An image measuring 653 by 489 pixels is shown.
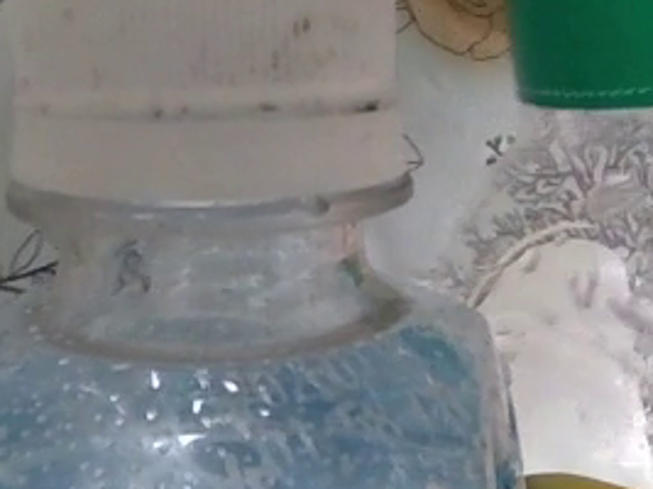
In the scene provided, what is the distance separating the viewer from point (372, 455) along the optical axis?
0.236 ft

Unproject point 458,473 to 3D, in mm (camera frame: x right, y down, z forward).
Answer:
(10, 17, 75)

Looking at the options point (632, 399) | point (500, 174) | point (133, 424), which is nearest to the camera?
point (133, 424)

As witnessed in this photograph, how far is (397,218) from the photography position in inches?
5.07

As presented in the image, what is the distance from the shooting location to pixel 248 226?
76 millimetres

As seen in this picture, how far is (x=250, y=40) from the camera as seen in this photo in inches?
2.84

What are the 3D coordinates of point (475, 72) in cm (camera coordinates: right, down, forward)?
(2.0, -2.3, 13.1)

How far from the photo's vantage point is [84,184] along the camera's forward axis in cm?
7.5

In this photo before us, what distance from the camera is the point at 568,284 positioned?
5.82 inches

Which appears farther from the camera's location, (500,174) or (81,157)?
(500,174)

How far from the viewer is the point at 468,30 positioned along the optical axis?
129 mm

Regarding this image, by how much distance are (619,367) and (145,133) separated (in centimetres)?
10.6

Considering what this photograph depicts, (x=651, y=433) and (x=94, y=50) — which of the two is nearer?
(x=94, y=50)

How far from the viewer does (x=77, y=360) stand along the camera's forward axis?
0.244 feet

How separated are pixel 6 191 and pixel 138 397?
3.9 cm

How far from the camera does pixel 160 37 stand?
7.1 centimetres

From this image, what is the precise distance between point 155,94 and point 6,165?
0.036 metres

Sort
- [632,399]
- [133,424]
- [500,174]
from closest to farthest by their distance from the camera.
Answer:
[133,424]
[500,174]
[632,399]

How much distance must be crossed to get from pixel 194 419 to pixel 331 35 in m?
0.031

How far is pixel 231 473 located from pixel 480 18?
8.2 cm

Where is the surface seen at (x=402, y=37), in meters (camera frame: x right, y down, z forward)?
(0.010, -0.027, 0.124)

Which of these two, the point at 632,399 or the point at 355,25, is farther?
the point at 632,399

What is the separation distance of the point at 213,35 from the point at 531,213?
0.263 feet
